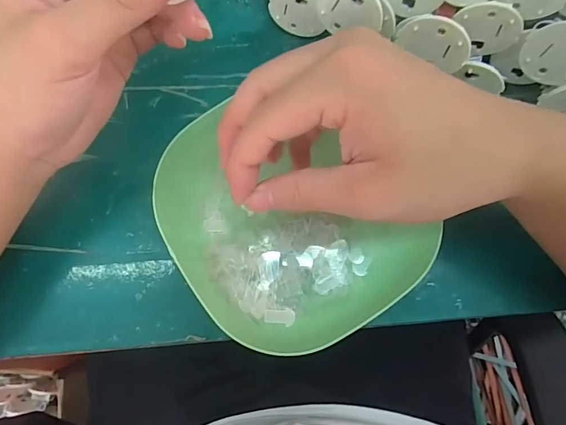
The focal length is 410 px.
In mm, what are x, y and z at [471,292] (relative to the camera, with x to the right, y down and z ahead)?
(110, 46, 251)

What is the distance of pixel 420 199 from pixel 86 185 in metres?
0.197

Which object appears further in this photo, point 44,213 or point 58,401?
point 58,401

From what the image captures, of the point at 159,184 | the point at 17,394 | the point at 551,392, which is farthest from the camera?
the point at 17,394

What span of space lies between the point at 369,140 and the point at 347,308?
0.374 feet

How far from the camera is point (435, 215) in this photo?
0.168 metres

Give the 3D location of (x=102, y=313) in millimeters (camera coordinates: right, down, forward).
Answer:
(-106, 58, 239)

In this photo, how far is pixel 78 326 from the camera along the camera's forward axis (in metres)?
0.238

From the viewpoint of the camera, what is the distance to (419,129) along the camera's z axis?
0.148 m

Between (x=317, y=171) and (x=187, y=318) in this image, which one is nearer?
(x=317, y=171)

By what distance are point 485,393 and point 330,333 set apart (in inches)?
31.93

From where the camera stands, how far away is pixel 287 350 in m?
0.219

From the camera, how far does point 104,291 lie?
0.790 feet

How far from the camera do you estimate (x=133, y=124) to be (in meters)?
0.259

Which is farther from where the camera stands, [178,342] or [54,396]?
[54,396]

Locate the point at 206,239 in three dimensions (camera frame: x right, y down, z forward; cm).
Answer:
(-4.6, 1.5, 24.2)

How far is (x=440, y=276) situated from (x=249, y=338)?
0.388ft

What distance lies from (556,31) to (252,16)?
0.178 m

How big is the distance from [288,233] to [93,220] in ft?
0.394

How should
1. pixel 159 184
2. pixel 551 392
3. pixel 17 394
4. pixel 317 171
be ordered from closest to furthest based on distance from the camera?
1. pixel 317 171
2. pixel 159 184
3. pixel 551 392
4. pixel 17 394

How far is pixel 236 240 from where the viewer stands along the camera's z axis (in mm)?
245

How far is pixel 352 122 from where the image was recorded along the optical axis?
15.5 centimetres

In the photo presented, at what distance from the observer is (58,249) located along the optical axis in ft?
0.796
